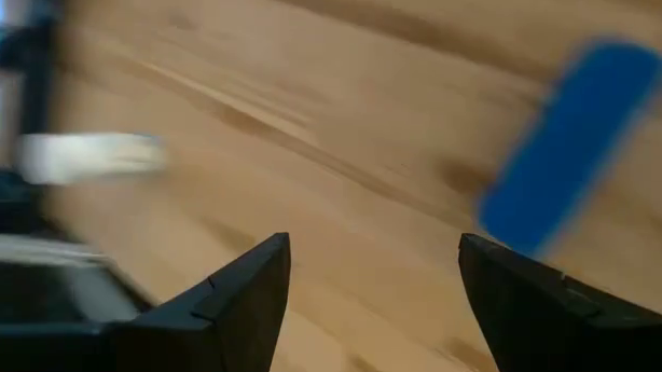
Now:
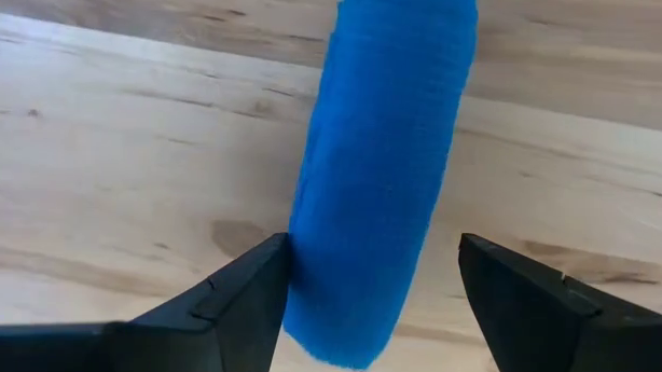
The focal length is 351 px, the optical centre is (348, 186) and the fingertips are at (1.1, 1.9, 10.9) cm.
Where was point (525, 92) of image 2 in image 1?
out of view
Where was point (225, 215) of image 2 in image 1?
[453, 157]
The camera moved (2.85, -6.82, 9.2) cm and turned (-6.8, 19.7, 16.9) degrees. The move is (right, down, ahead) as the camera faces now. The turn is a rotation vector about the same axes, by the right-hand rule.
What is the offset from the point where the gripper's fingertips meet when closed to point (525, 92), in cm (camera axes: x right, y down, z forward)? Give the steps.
In image 1: out of view, so can't triangulate
Depth ≈ 11.2 cm
Right of the camera = (x - centre x) × depth / focal length = (525 - 348) × 11.2 / 351 = 5.6 cm
Down from the camera = (y - centre y) × depth / focal length = (92 - 186) × 11.2 / 351 = -3.0 cm
Offset = (right, down, depth) - fingertips = (5.6, -3.0, 11.2) - (1.1, 1.9, 10.9) = (4.5, -4.9, 0.3) cm
If I closed now, would that point be between the fingertips? no
